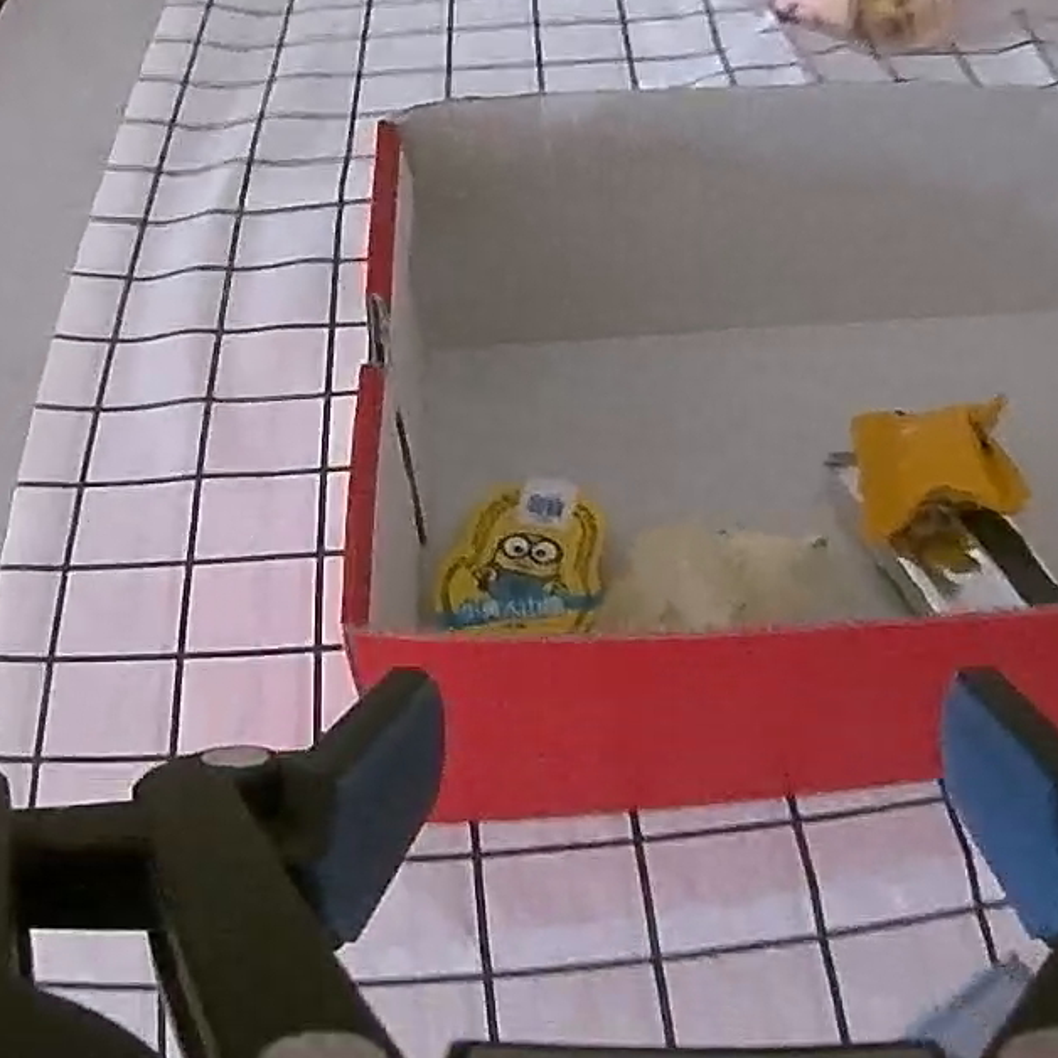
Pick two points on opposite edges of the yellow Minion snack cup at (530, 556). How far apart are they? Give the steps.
Actual size ≈ 5.1 cm
Edges: (447, 556), (602, 556)
Size in the image = 602 - 447 = 155 px
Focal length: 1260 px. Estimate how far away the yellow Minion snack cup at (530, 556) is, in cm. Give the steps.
Depth = focal length × actual size / size in the image = 1260 × 5.1 / 155 = 41.5 cm
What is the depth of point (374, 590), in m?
0.293
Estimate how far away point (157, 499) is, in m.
0.427
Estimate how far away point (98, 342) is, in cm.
47.8
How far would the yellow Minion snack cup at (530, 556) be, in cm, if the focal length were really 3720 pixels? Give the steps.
Depth = focal length × actual size / size in the image = 3720 × 5.1 / 155 = 122.4 cm
